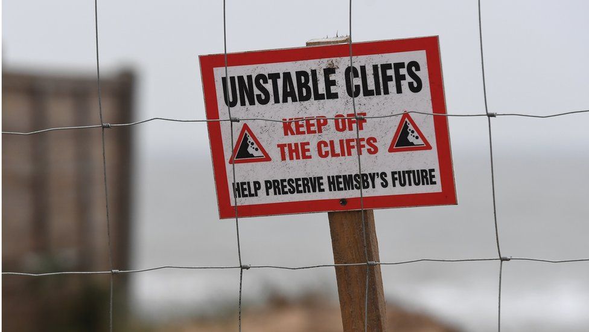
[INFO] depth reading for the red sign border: 5.0 feet
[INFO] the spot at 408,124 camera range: 5.0 feet
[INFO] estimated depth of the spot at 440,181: 5.0 feet
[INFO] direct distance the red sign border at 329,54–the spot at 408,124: 0.6 feet
